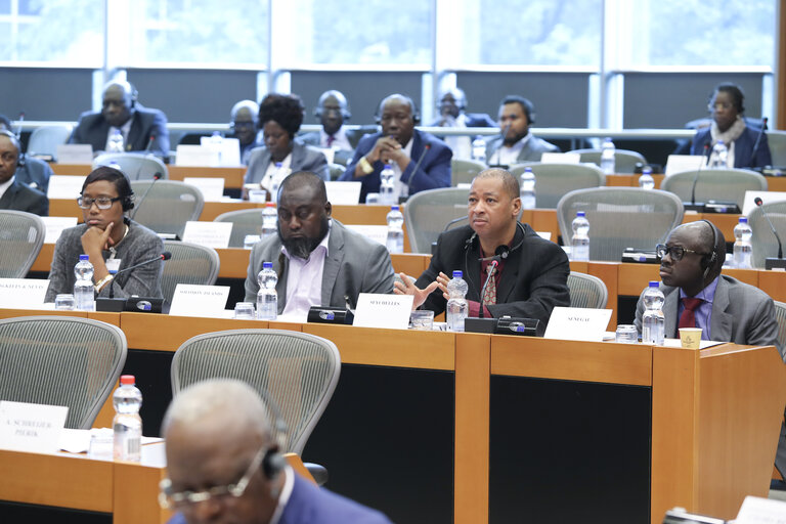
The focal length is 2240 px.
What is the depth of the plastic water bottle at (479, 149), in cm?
1572.9
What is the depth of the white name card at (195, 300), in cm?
715.9
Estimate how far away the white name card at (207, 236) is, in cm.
993.9
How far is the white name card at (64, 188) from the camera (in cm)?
1232.7
